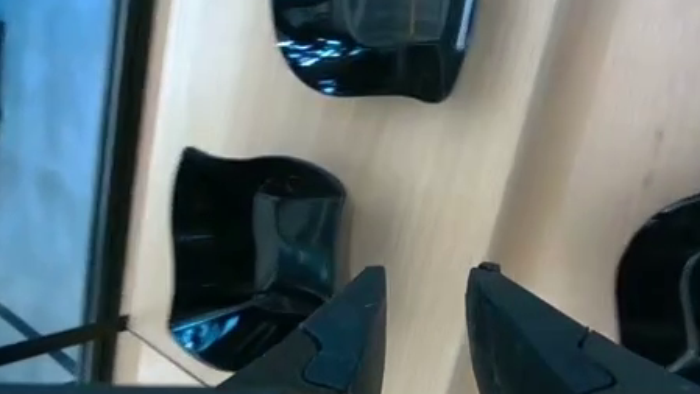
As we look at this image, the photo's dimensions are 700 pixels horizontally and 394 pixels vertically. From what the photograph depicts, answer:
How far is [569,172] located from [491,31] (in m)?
0.063

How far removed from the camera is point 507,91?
153mm

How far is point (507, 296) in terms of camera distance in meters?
0.087

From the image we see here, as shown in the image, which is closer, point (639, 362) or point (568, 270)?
point (639, 362)

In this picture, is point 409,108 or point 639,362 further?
point 409,108

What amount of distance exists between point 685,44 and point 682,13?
1.1 cm

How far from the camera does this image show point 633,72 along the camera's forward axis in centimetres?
17.5

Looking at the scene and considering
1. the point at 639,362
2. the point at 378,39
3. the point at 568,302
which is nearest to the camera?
the point at 639,362

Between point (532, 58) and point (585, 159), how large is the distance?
0.053m

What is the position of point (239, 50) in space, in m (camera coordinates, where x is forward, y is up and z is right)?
(0.242, 0.069, -0.052)

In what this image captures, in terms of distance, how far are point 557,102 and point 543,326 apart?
136 mm

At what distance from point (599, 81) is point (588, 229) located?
54mm

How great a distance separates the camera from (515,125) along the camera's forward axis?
0.152 metres

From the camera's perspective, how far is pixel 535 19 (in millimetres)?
149

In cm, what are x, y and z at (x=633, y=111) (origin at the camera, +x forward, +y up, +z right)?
(17.4, 3.0, 10.0)

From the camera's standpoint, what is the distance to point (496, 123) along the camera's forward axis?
15.5cm

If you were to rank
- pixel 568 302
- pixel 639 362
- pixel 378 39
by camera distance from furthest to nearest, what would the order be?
1. pixel 568 302
2. pixel 378 39
3. pixel 639 362

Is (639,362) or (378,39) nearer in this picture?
(639,362)

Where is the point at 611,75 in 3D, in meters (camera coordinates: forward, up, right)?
(0.179, 0.044, 0.095)

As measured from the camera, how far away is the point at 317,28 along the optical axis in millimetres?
165

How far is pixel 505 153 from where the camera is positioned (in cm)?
15.4

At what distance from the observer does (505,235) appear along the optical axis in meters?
0.196

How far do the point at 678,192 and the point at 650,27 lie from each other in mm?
59
